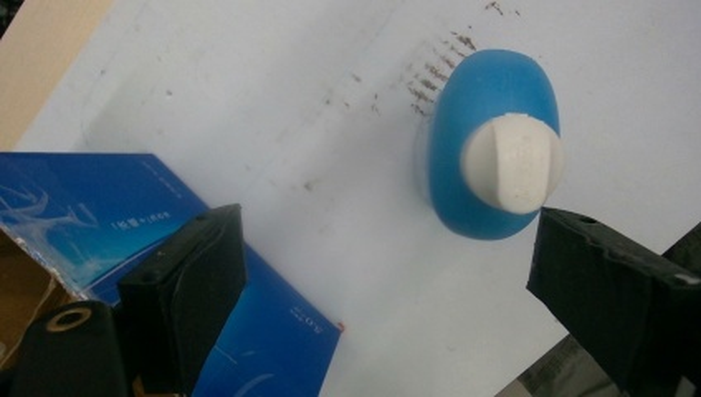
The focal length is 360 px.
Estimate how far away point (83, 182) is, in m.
0.237
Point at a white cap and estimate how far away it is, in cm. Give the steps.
Location: (515, 161)
Opposite edges: (466, 141), (555, 179)
Span in pixels = √((555 − 466)² + (179 − 141)²) = 97 px
True span ≈ 3.1 cm
Depth = focal length × true span ÷ span in pixels = 360 × 3.1 ÷ 97 = 11.5 cm
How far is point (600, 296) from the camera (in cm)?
7.4
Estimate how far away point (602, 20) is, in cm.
28.1
